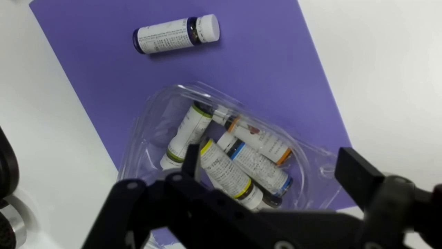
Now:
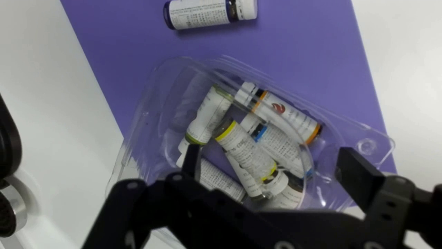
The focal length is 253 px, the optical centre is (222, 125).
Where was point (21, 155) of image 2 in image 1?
[18, 176]
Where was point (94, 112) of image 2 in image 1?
[81, 133]
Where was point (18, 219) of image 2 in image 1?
[17, 236]
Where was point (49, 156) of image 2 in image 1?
[44, 175]
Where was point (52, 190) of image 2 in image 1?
[49, 207]
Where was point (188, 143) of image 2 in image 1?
[168, 159]
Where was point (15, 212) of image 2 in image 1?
[14, 230]
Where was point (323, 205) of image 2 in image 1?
hidden
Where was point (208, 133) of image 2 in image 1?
[184, 152]
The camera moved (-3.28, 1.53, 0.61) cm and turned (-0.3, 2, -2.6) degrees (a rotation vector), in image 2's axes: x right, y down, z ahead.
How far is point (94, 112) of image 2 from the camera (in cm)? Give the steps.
Match in image 1: (81, 133)
Lens distortion: small
With the camera's turn undone = (81, 133) rotated by (0.3, -2, 2.6) degrees = (69, 125)
Disparity in x = 69 - 94 = -25 px
Pixels from centre = 69 - 222 = -153 px
Depth = (focal length · move right - pixels from centre · move ahead) / disparity = (253 · (-3.28) - (-153) · 0.61) / (-25) = (-829.84 - (-93.33)) / (-25) = -736.51 / (-25) = 29.5 cm
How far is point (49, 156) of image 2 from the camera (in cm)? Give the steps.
Match in image 1: (44, 175)
Lens distortion: small
With the camera's turn undone = (44, 175) rotated by (0.3, -2, 2.6) degrees = (29, 166)
Disparity in x = 29 - 49 = -20 px
Pixels from centre = 29 - 222 = -193 px
Depth = (focal length · move right - pixels from centre · move ahead) / disparity = (253 · (-3.28) - (-193) · 0.61) / (-20) = (-829.84 - (-117.73)) / (-20) = -712.11 / (-20) = 35.6 cm
